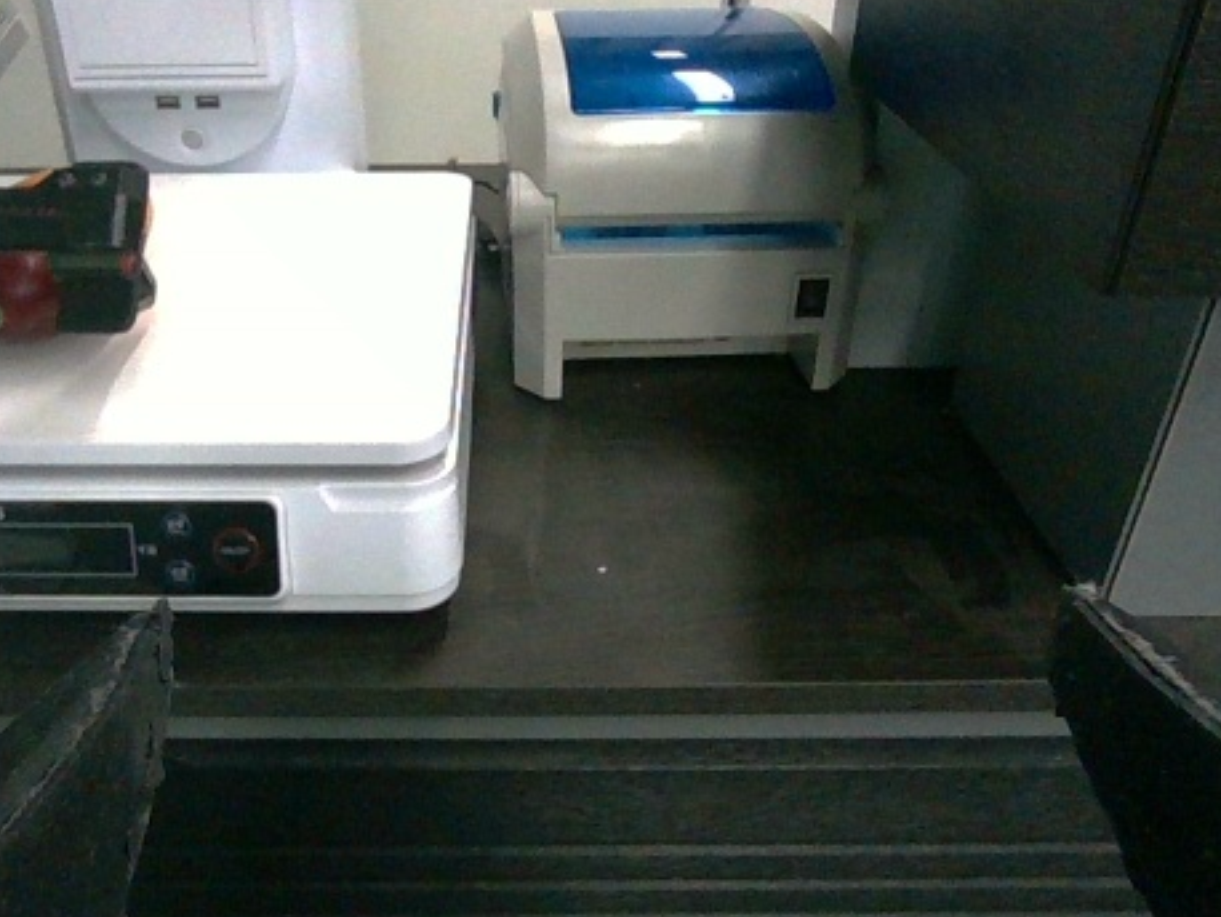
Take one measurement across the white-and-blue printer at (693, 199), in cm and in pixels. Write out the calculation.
Actual size: about 16.3 cm
Edges: (508, 206), (857, 193)
Size in pixels = sqrt((857 - 508)^2 + (206 - 193)^2) = 349 px
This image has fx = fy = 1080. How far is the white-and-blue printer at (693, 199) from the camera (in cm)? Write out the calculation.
Depth = focal length * actual size / size in pixels = 1080 * 16.3 / 349 = 50.4 cm
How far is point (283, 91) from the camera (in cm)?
64.5
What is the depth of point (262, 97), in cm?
64.8
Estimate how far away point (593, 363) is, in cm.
59.8
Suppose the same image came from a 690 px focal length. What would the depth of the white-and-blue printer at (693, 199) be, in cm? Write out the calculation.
Depth = focal length * actual size / size in pixels = 690 * 16.3 / 349 = 32.2 cm
